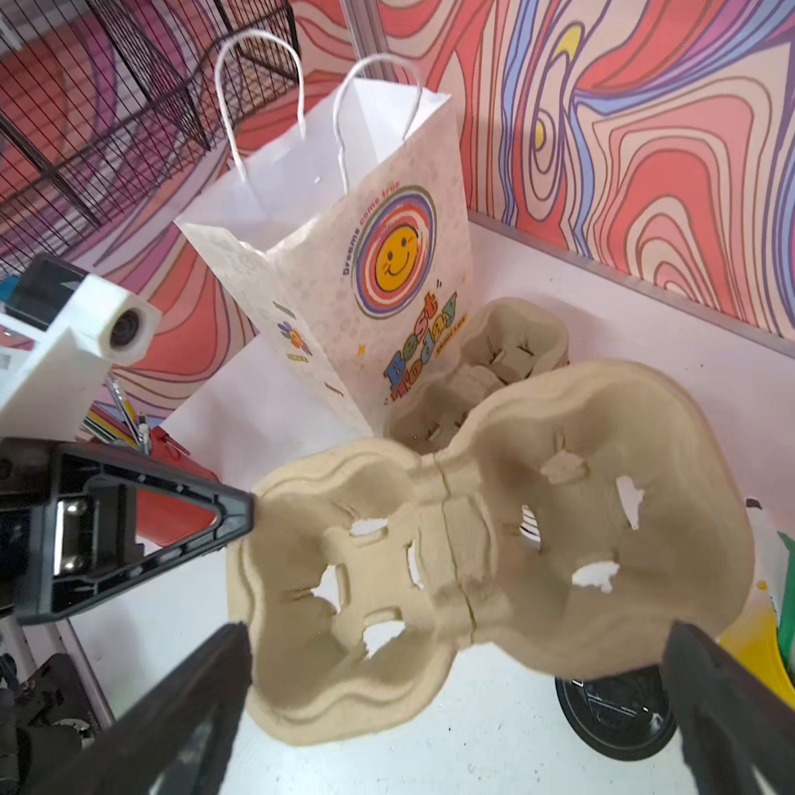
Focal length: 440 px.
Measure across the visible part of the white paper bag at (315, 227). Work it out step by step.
Real size ~ 27.0 cm
Endpoints: (197, 198), (470, 266)
Size in the image = sqrt((470 - 197)**2 + (266 - 198)**2) = 281 px
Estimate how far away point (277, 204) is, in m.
0.411
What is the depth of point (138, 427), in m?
0.439
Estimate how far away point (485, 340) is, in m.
0.491
